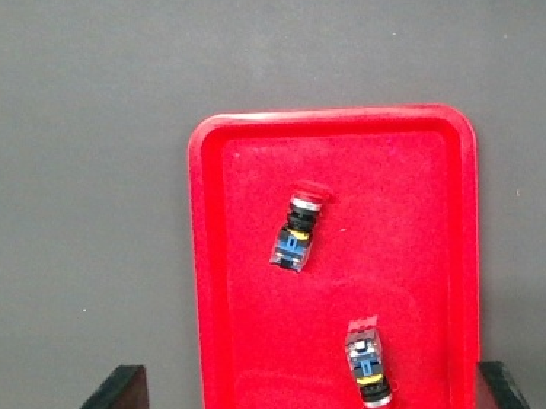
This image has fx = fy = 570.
(1) Does the point at (395, 281) fall at a range of less than 89 centimetres from the camera?
Solution: yes
(2) Distance of the red tray seen at (245, 315) from the lens? Round it. Spell it out.
Solution: fifty-seven centimetres
(3) I'd like the distance from the camera to the point at (248, 374). Round it. Spell it out.
Solution: fifty-eight centimetres
(4) Can you measure the point at (248, 374) to the red tray seen at (245, 315)? Round it. Spell it out.
Solution: six centimetres
(5) Estimate the real-world distance between the point at (34, 309) and the point at (104, 108). Round it. Spell it out.
Solution: twenty-two centimetres
(6) How far is it from the point at (475, 352) over to the point at (134, 80)? Round it. Spell it out.
Solution: forty-two centimetres
(7) Distance of the point at (104, 108) from the lens? Round it. Spell it out.
Solution: fifty-eight centimetres
(8) How far is it from the point at (395, 281) over to the point at (508, 219)? Round it. Spell it out.
Solution: twelve centimetres
